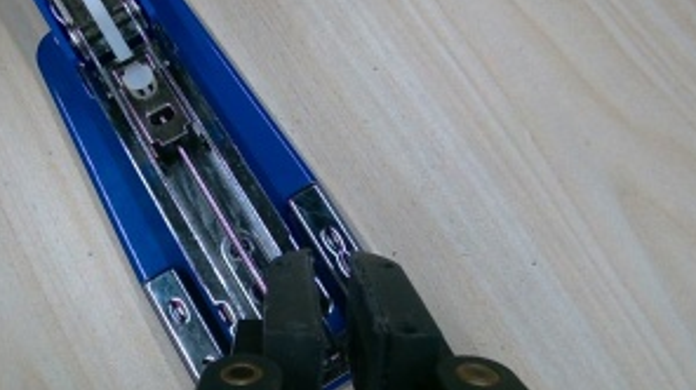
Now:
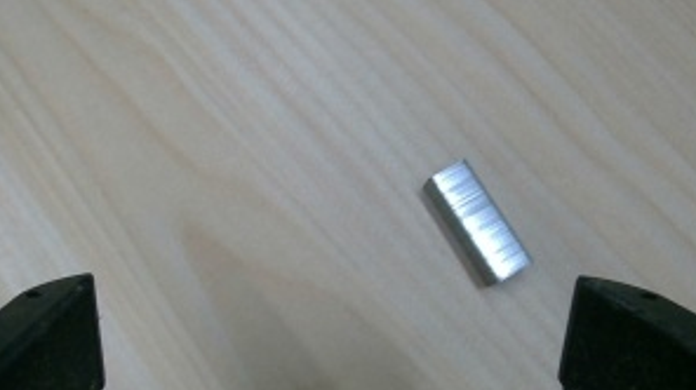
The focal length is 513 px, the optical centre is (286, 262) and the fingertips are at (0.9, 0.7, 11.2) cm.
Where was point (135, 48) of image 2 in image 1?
out of view
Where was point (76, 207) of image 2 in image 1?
[504, 149]
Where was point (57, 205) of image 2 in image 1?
[484, 144]
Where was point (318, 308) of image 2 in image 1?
out of view
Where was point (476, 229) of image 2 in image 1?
out of view
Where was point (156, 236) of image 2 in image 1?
[589, 187]
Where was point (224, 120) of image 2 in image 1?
[657, 79]
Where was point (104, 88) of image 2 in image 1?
[529, 32]
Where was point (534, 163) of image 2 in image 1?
out of view
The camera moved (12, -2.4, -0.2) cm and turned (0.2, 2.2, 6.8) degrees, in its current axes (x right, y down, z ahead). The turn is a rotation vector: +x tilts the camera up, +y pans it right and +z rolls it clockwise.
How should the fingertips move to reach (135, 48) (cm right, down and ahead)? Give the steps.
Match in image 1: out of view, so can't triangulate
Depth by eye ~ 16.7 cm
Right of the camera = (x - centre x) * depth / focal length = (135 - 286) * 16.7 / 513 = -4.9 cm
Down from the camera = (y - centre y) * depth / focal length = (48 - 262) * 16.7 / 513 = -7.0 cm
From the fingertips = (right, down, depth) - fingertips = (-4.9, -7.0, 16.7) - (0.9, 0.7, 11.2) = (-5.8, -7.7, 5.5) cm
Between the fingers? no
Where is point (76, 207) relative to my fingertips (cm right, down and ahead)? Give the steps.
Match in image 1: (504, 149)
Lens distortion: small
With the camera's turn undone = (504, 149) rotated by (-0.2, -2.2, -6.8) degrees = (467, 129)
Shift in x = 467 - 76 = 391 px
Pixels from centre = 467 - 286 = 181 px
Depth = (focal length * move right - pixels from centre * move ahead) / shift = (513 * 12 - 181 * (-0.2)) / 391 = (6156 - (-36.2)) / 391 = 6192.2 / 391 = 15.8 cm
Right of the camera = (x - centre x) * depth / focal length = (76 - 286) * 15.8 / 513 = -6.5 cm
Down from the camera = (y - centre y) * depth / focal length = (207 - 262) * 15.8 / 513 = -1.7 cm
From the fingertips = (right, down, depth) - fingertips = (-6.5, -1.7, 15.8) - (0.9, 0.7, 11.2) = (-7.4, -2.4, 4.6) cm
Between the fingers? no
